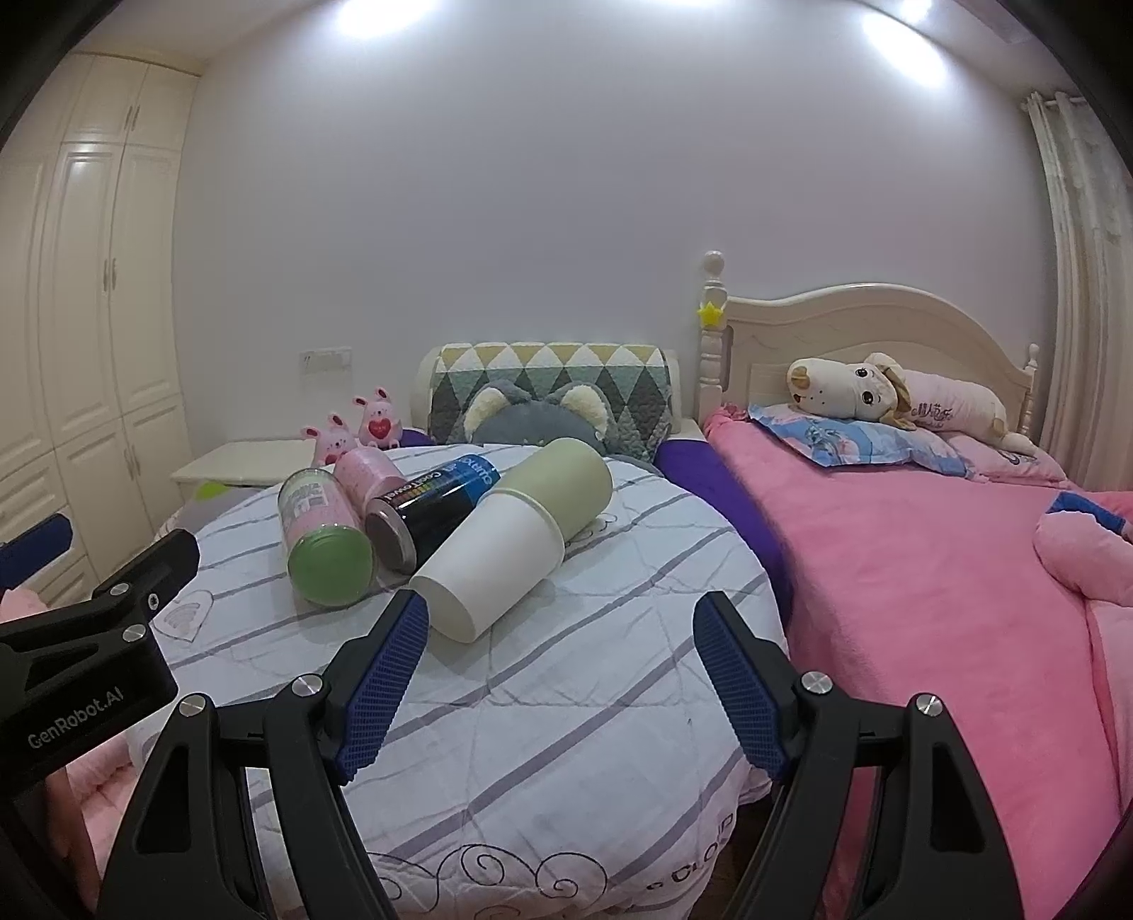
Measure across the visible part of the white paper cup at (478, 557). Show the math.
Real size ≈ 5.8 cm
Opposite edges: (453, 532), (520, 599)
Size in pixels = √((520 - 453)² + (599 - 532)²) = 95 px
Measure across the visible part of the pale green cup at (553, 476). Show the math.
Real size ≈ 7.6 cm
Opposite edges: (527, 457), (602, 512)
Size in pixels = √((602 - 527)² + (512 - 457)²) = 93 px
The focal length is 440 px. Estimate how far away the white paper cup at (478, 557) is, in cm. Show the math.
Depth = focal length · real size / size in pixels = 440 · 5.8 / 95 = 26.9 cm
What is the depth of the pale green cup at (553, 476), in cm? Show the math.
Depth = focal length · real size / size in pixels = 440 · 7.6 / 93 = 36.0 cm
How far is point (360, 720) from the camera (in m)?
0.069
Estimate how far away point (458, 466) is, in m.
0.362
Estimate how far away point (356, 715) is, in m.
0.068
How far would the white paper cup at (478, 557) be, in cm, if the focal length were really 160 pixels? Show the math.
Depth = focal length · real size / size in pixels = 160 · 5.8 / 95 = 9.8 cm
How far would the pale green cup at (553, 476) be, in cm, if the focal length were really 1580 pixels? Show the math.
Depth = focal length · real size / size in pixels = 1580 · 7.6 / 93 = 129.1 cm
